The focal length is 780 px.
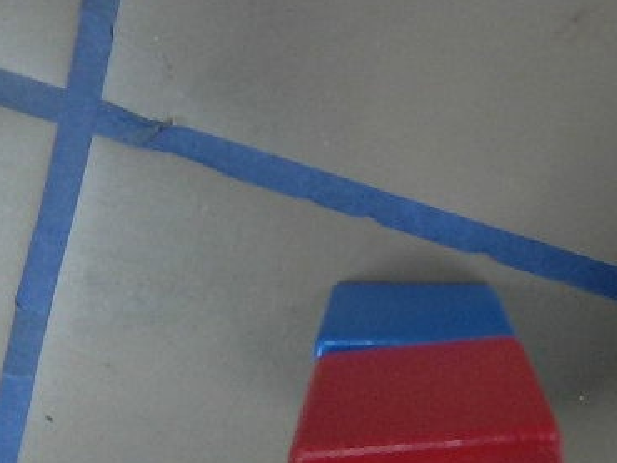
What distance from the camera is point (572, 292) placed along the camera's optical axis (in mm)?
222

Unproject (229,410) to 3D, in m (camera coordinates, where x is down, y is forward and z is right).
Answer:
(0.056, 0.242, -0.024)

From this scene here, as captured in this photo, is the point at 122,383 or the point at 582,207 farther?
the point at 122,383

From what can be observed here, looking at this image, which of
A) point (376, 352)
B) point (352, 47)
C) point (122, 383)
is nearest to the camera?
point (376, 352)

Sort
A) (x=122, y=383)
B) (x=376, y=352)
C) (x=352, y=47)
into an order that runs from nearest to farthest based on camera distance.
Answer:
(x=376, y=352), (x=352, y=47), (x=122, y=383)

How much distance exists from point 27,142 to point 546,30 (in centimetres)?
14.8

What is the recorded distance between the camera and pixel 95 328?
0.789ft

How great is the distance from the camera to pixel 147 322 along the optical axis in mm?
238

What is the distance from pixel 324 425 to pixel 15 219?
134 millimetres

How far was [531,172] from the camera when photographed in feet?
0.71

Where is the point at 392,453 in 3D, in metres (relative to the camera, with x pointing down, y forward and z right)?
(0.038, 0.131, 0.014)

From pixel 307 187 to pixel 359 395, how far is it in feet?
0.28

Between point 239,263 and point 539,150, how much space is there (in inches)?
3.65

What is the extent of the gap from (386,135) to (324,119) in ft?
0.06

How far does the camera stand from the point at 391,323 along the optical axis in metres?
0.19

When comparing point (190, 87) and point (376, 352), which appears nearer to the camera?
point (376, 352)

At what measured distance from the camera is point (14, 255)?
0.24 meters

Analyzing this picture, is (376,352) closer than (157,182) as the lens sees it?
Yes

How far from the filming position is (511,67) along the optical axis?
0.694 ft

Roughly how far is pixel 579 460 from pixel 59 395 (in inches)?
6.41

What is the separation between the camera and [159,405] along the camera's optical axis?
0.799 feet

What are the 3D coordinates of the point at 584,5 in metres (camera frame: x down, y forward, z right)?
(-0.061, 0.206, 0.074)

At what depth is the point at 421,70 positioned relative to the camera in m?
0.21
